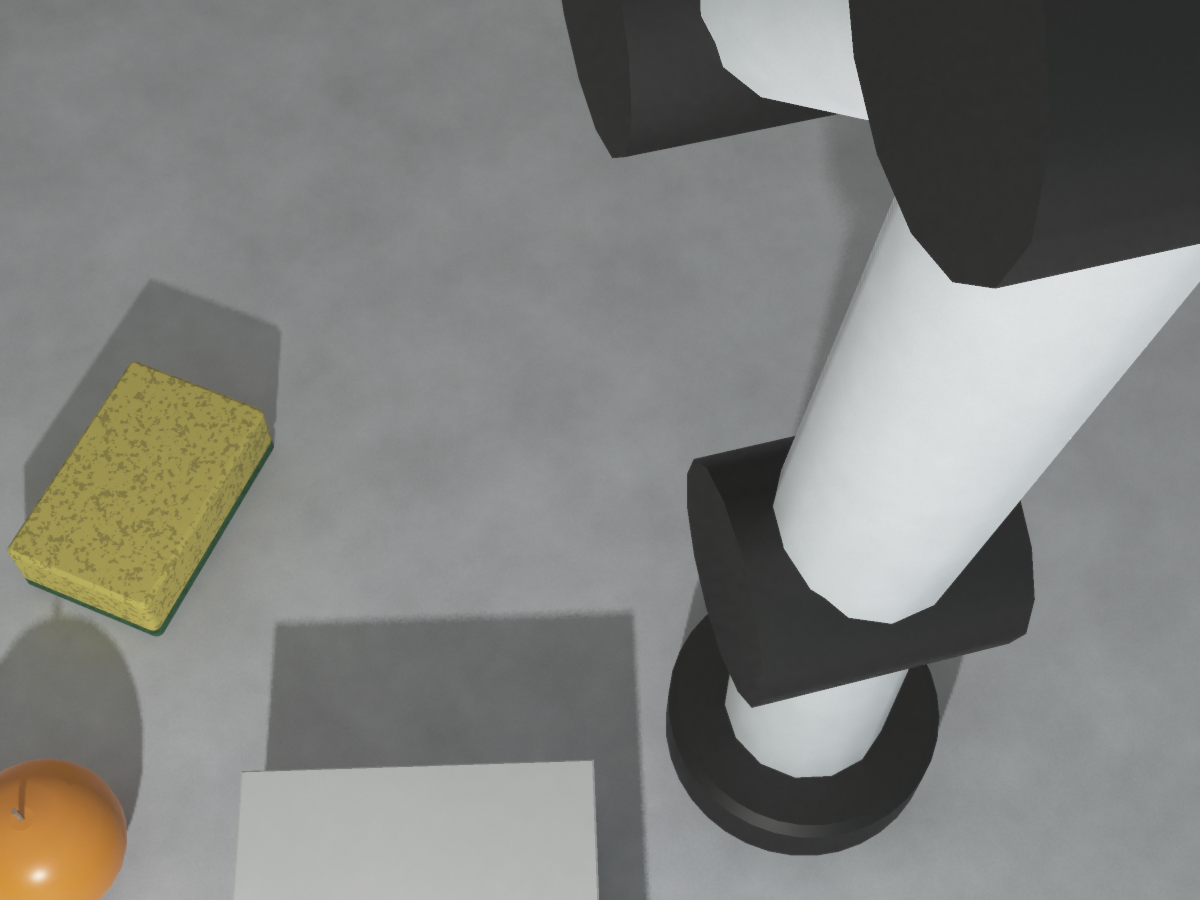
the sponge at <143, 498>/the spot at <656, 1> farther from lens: the sponge at <143, 498>
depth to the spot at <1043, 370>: 374 mm
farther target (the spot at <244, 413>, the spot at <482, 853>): the spot at <244, 413>
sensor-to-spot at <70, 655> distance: 775 mm
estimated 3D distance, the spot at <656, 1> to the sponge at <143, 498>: 438 mm
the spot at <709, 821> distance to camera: 740 mm
